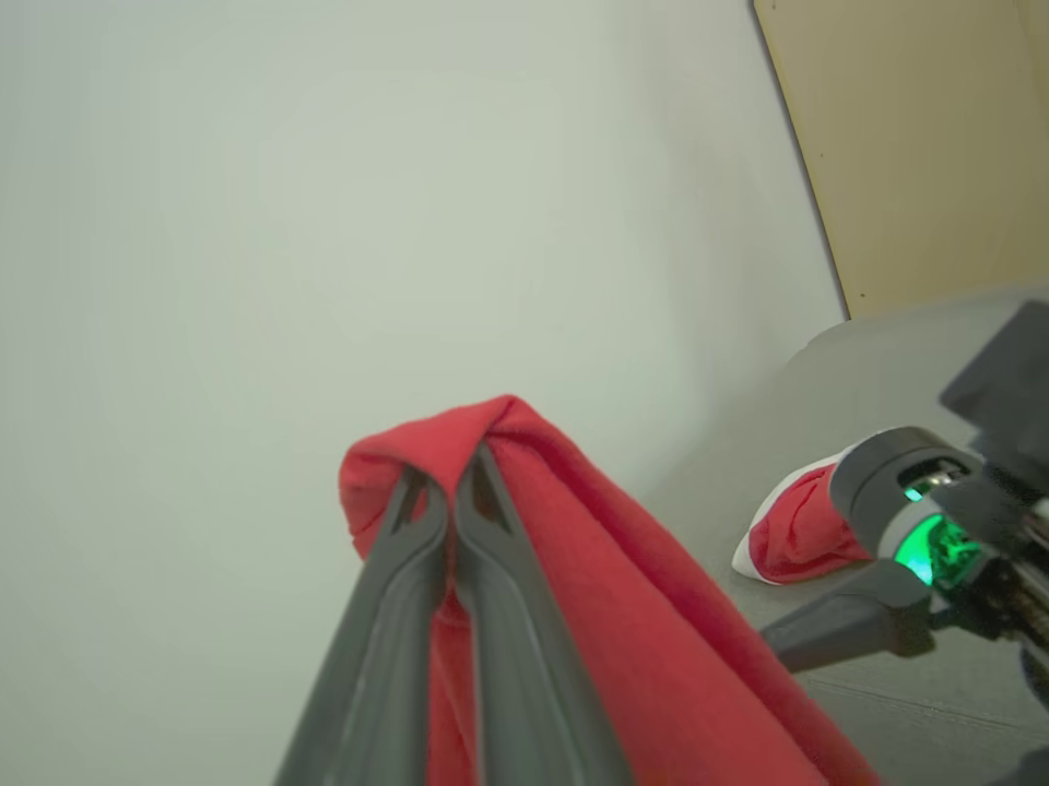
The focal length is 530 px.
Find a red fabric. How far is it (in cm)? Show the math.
Pixel: (804, 544)
Endpoints: (784, 492), (819, 576)
Size in pixels = sqrt((819 - 784)^2 + (576 - 492)^2) = 91 px
Physical size: about 7.8 cm
Distance from the camera = focal length * physical size / size in pixels = 530 * 7.8 / 91 = 45.4 cm
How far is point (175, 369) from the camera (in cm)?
67.5
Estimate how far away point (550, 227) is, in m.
1.011
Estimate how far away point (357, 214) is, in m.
0.813
